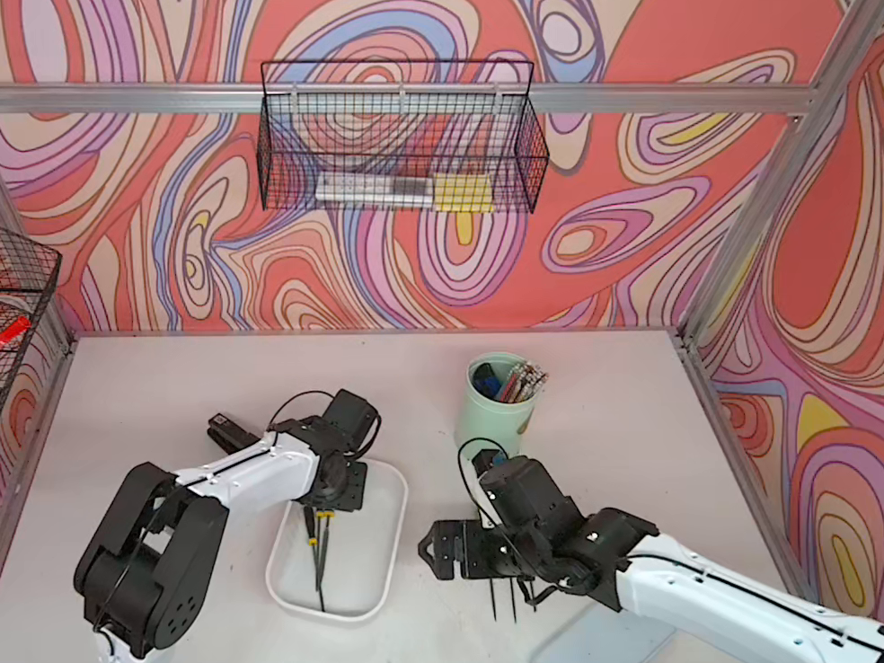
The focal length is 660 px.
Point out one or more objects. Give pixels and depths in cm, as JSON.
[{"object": "pens in cup", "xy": [525, 377], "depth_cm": 91.8}]
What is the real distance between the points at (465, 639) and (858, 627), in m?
0.492
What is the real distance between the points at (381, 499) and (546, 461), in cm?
27.4
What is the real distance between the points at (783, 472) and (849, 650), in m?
0.666
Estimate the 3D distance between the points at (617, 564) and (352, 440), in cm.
34.3
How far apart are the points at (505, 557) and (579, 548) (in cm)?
11.7
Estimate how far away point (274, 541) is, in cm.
89.3
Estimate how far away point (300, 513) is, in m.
0.976
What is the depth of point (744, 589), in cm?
50.6
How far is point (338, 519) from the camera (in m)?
0.979
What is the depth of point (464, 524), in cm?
74.2
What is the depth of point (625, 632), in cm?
85.6
